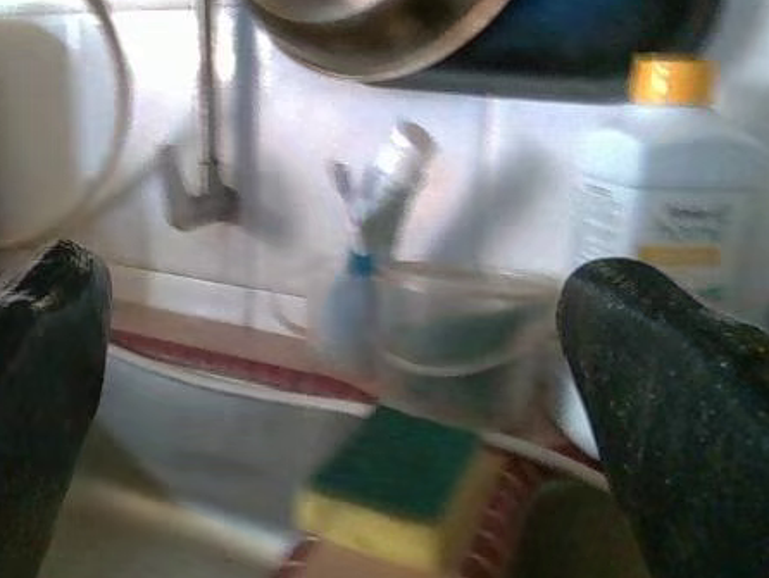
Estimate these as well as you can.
Q1. What's the green-and-yellow sponge at (400, 496)'s width?
(A) 35.4 cm
(B) 74.6 cm
(C) 8.0 cm
(D) 16.8 cm
A1. (C) 8.0 cm

Q2. How far would I have to move to get from the sink basin at (173, 521) to the green-and-yellow sponge at (400, 496) in a straight line?
(A) 46.4 cm
(B) 30.4 cm
A2. (B) 30.4 cm

Q3. Find the depth of the green-and-yellow sponge at (400, 496).
(A) 33.0 cm
(B) 16.6 cm
A3. (A) 33.0 cm

